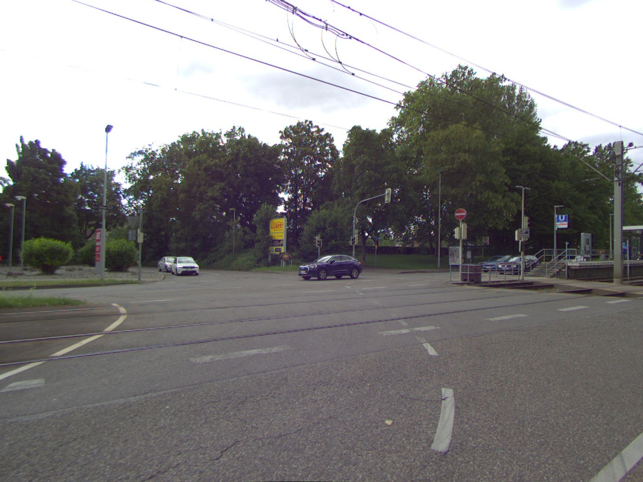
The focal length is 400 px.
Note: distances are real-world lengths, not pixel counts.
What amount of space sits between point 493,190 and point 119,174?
175 ft

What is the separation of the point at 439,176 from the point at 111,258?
34.1 metres

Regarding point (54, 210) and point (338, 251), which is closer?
point (338, 251)

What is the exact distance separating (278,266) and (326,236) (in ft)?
20.2

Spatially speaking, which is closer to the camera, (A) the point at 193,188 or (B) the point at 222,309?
(B) the point at 222,309

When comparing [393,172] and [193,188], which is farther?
[193,188]

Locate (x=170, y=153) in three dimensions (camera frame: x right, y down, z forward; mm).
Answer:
(-22085, -12267, 56745)

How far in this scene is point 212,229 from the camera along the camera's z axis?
46.1 metres

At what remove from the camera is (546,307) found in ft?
33.1

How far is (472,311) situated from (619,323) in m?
2.67

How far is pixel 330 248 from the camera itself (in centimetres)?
3780

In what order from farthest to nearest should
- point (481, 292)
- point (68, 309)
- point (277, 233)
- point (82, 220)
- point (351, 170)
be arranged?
point (82, 220), point (351, 170), point (277, 233), point (481, 292), point (68, 309)

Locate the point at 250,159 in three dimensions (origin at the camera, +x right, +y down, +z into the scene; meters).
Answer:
(-8.49, -9.27, 46.48)

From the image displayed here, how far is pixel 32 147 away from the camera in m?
42.1

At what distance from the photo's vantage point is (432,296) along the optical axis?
38.7 ft

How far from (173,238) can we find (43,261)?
23.7 metres

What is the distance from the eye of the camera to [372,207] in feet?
141

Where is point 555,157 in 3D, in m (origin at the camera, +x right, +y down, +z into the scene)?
(30.65, -10.57, 53.99)

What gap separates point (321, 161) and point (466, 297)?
4269cm

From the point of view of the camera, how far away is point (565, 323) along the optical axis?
8.01m

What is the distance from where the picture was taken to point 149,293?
11.6 metres

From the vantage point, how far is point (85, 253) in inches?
1580

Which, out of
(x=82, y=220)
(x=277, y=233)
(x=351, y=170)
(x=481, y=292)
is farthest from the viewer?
(x=82, y=220)
